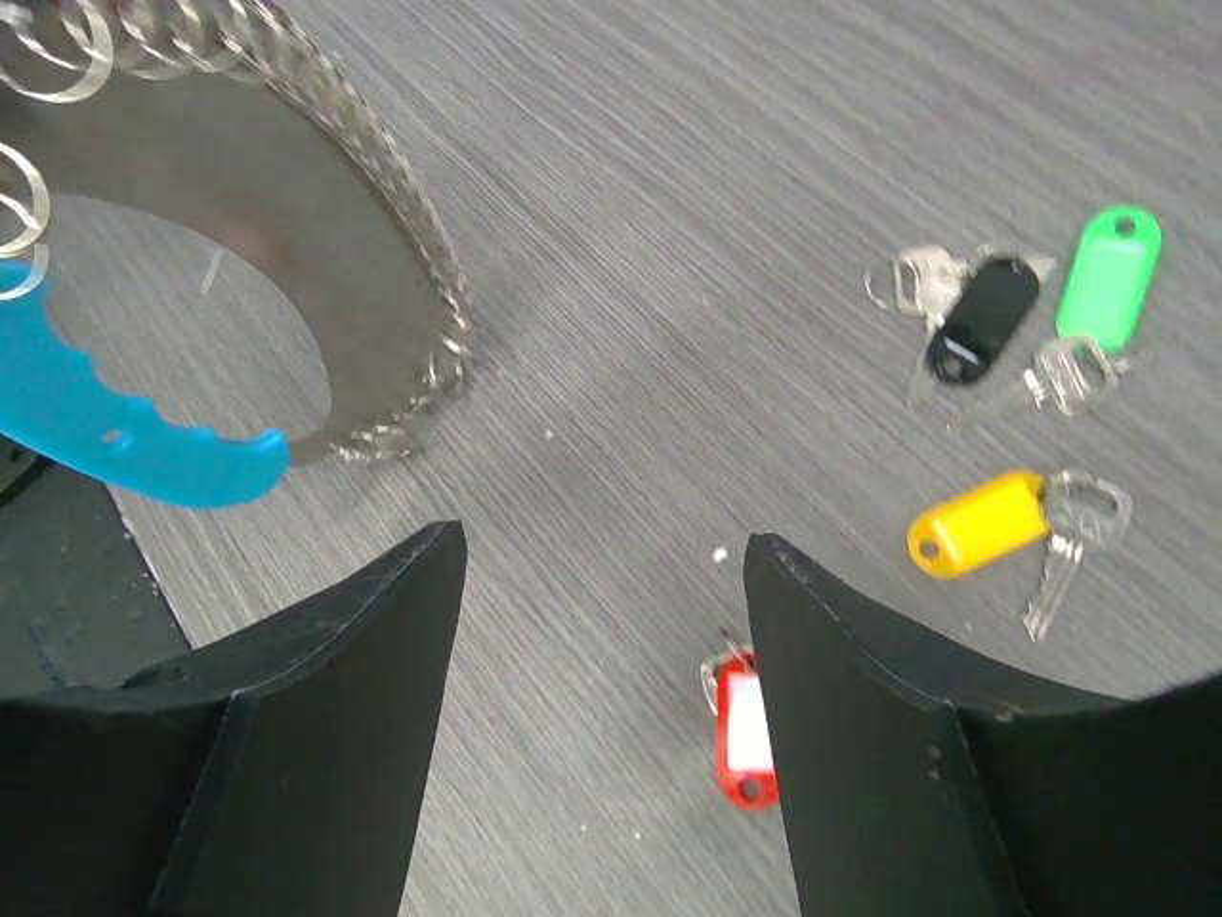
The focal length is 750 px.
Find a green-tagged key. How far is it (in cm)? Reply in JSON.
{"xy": [1114, 266], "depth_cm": 23.7}
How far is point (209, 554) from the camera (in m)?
0.317
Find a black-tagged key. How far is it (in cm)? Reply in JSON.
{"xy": [999, 295], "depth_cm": 24.8}
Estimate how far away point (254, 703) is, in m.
0.065
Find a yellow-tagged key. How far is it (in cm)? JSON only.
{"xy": [990, 520], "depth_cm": 23.4}
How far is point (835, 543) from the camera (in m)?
0.249
